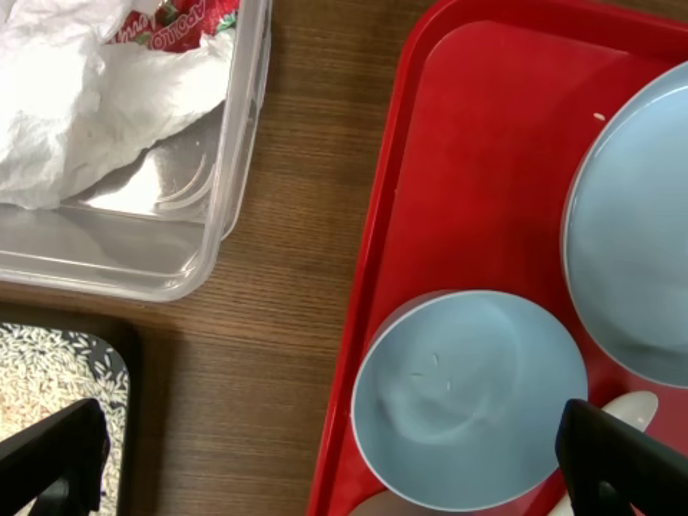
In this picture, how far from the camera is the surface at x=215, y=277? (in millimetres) 260
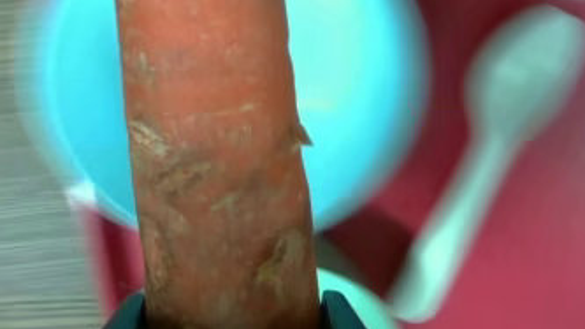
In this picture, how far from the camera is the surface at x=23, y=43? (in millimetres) 211
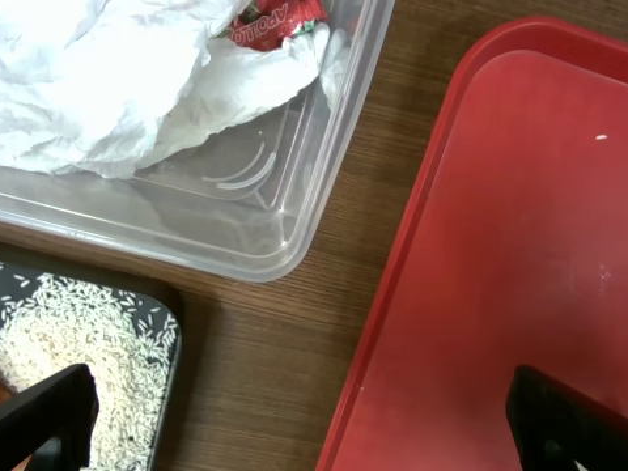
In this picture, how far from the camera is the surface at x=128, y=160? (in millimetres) 197
